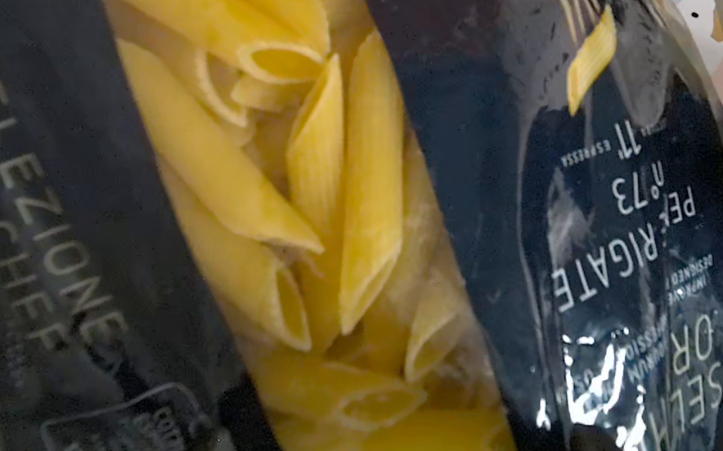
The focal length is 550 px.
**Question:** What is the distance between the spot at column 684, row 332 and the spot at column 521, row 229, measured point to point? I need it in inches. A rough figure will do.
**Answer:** roughly 2in

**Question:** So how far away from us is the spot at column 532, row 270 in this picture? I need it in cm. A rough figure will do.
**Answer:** roughly 9cm

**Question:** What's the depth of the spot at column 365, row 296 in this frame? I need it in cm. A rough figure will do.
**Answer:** roughly 8cm

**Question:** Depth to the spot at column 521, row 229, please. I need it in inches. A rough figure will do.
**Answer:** roughly 3in

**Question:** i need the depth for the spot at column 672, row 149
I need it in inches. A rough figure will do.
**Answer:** roughly 5in

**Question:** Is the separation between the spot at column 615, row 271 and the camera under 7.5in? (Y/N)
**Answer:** Y

